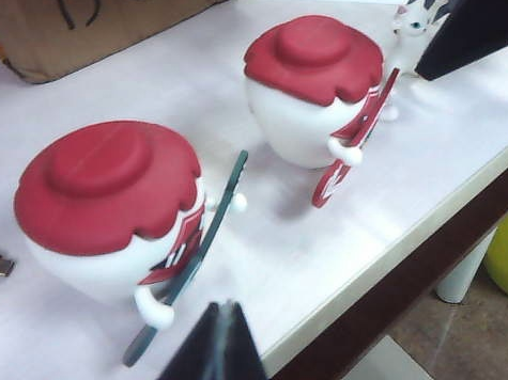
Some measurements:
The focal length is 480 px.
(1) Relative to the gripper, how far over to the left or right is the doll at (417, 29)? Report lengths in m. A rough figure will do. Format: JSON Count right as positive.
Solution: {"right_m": 0.09}
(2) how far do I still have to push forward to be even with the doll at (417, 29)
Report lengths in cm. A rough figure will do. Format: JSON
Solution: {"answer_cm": 21}
